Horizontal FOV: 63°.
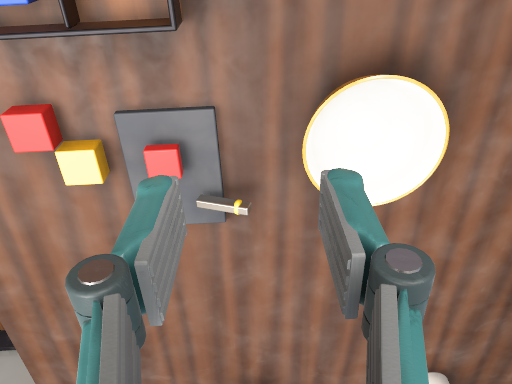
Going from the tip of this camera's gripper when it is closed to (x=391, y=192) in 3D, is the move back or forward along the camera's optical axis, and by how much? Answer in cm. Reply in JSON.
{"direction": "forward", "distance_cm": 29.1}

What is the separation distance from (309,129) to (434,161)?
0.129 m

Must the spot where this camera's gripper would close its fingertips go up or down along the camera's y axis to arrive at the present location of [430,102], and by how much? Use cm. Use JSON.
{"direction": "up", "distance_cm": 9.2}

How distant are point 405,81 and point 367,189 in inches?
4.79

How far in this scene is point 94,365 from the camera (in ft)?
0.262

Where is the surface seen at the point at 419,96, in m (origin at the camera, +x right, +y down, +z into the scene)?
(0.152, -0.089, 0.387)

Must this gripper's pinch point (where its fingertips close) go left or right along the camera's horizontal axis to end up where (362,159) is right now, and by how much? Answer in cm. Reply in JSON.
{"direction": "right", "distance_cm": 11.5}

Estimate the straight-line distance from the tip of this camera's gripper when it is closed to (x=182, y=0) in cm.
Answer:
29.6

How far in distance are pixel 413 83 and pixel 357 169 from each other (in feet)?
0.375

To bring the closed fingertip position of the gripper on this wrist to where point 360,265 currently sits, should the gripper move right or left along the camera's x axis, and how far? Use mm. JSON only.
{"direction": "right", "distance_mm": 28}

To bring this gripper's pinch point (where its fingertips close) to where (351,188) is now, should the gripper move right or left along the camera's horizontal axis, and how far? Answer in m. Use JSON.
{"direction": "right", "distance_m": 0.031}

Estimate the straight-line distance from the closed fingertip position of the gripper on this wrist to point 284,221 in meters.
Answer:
0.364

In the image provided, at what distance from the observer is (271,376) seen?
0.664 meters

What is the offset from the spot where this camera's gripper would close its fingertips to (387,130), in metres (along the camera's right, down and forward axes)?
(0.137, -0.074, 0.292)

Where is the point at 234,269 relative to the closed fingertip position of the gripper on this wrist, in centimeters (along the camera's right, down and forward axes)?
(-2.6, 8.9, 40.1)

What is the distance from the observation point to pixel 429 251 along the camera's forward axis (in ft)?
1.732

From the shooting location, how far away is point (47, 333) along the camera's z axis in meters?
0.596

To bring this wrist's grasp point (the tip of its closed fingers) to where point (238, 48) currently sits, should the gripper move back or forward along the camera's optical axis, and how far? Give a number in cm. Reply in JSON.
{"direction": "forward", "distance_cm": 25.1}

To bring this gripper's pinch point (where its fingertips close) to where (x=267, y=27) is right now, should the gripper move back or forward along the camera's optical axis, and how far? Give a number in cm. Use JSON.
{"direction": "forward", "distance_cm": 24.2}

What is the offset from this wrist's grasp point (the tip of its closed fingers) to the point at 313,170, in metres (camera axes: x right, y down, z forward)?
(0.058, -0.032, 0.276)
